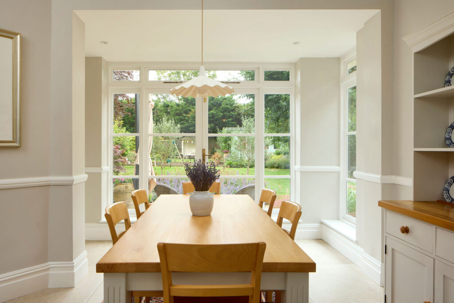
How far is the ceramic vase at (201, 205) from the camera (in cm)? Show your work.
Edges: (201, 191), (201, 216)
Actual span ≈ 18.8 cm
Span in pixels = 216 - 191 = 25 px
Focal length ≈ 280 px
Depth = focal length × actual span / span in pixels = 280 × 18.8 / 25 = 210.6 cm
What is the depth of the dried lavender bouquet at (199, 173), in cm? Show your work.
Edges: (185, 173), (220, 173)
Actual span ≈ 25.5 cm
Span in pixels = 220 - 185 = 35 px
Depth = focal length × actual span / span in pixels = 280 × 25.5 / 35 = 204.0 cm
